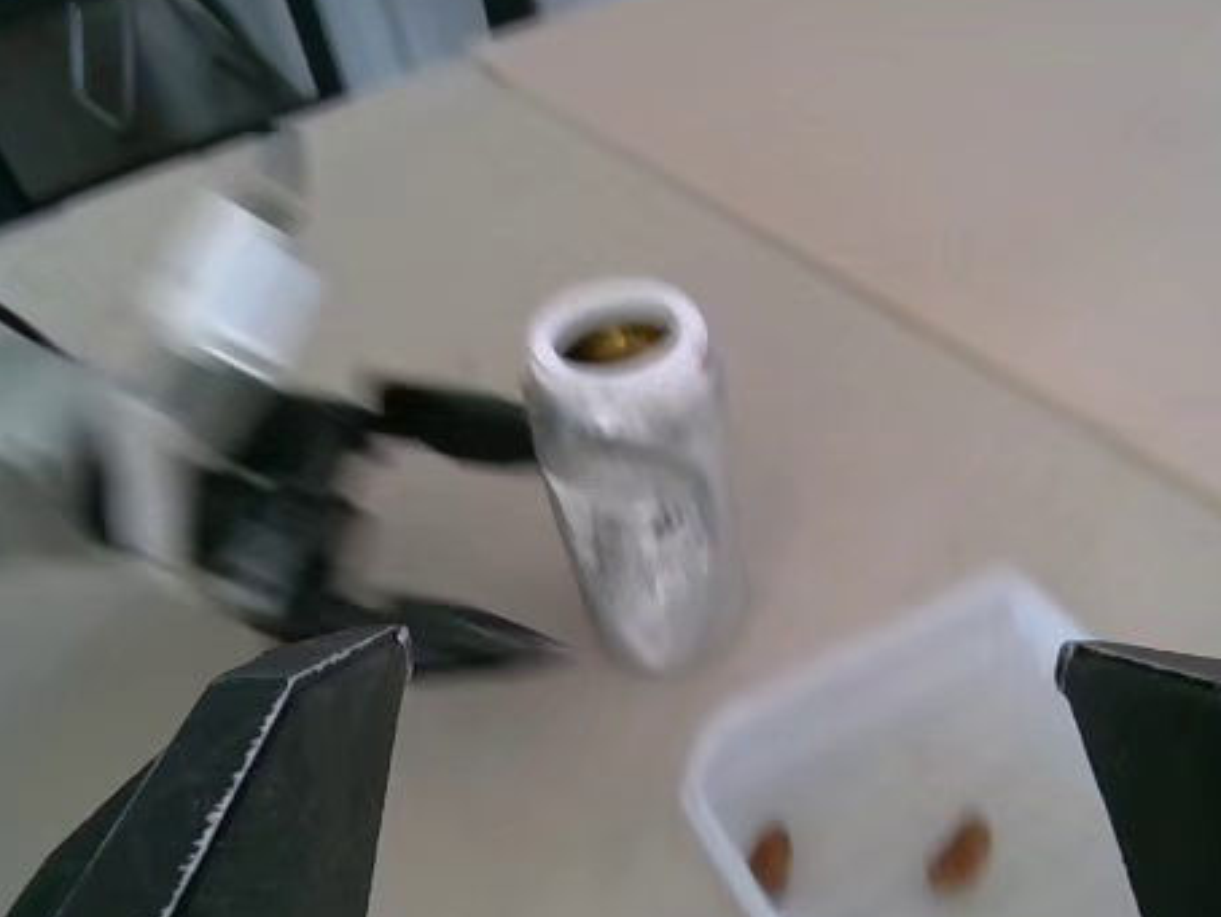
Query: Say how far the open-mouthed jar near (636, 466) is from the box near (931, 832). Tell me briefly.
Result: The estimated distance from the box near (931, 832) to the open-mouthed jar near (636, 466) is 4.8 inches.
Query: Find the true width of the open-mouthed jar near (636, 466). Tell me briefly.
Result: The open-mouthed jar near (636, 466) is approximately 1.8 inches in width.
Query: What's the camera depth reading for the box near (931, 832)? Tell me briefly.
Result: From the lens, the box near (931, 832) is about 10.9 inches away.
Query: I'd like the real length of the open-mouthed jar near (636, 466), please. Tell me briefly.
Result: The span of the open-mouthed jar near (636, 466) along its longest direction is 4.5 inches.
